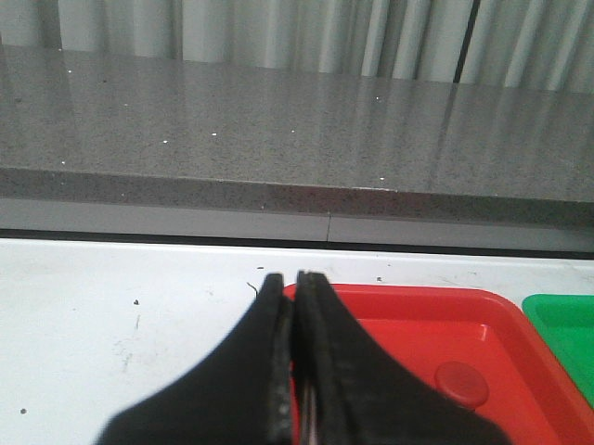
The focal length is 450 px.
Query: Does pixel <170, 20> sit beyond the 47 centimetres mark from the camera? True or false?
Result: true
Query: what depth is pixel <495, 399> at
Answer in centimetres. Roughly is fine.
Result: The camera is 41 centimetres from pixel <495, 399>.
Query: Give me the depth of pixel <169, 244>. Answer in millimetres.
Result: It's 590 millimetres away.
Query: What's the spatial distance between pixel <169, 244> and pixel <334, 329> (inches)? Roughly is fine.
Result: Close to 21 inches.
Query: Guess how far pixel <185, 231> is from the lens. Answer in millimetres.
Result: Around 592 millimetres.
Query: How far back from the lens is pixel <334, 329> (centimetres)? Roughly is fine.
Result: Roughly 9 centimetres from the viewpoint.
